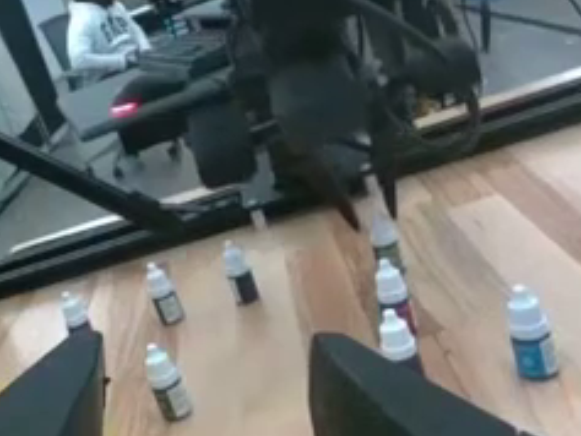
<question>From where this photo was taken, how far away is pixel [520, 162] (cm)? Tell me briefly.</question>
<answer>Measured from the camera, pixel [520, 162] is 75.0 cm away.</answer>
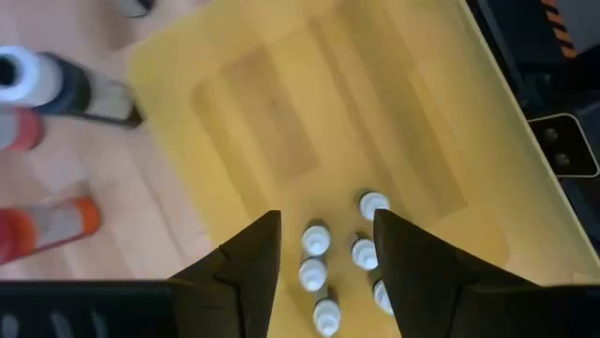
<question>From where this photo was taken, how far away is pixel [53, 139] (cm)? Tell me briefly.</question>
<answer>Measured from the camera, pixel [53, 139] is 24.2 cm away.</answer>
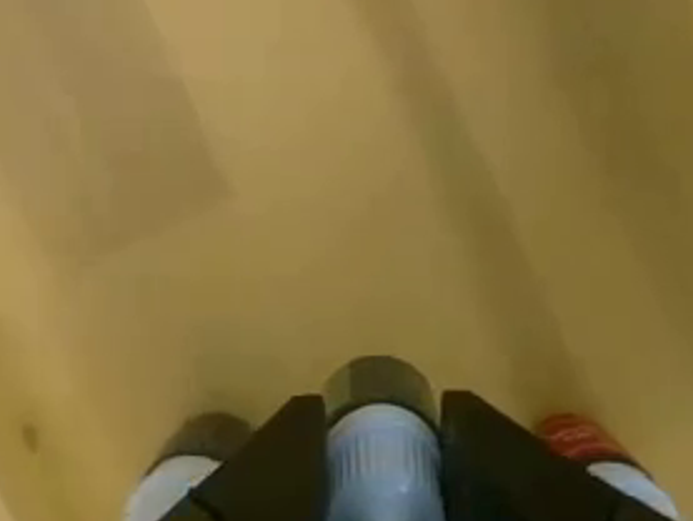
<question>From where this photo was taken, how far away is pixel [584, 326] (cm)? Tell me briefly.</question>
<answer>Measured from the camera, pixel [584, 326] is 15.1 cm away.</answer>
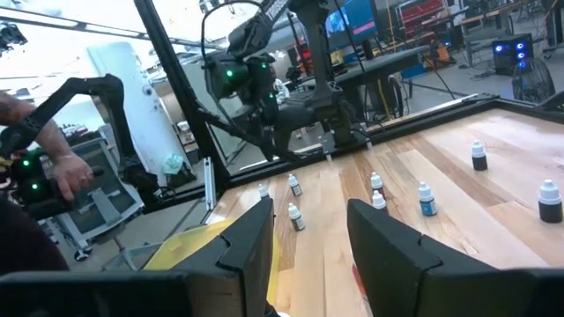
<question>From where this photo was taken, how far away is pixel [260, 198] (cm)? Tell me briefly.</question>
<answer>Measured from the camera, pixel [260, 198] is 66.8 cm away.</answer>
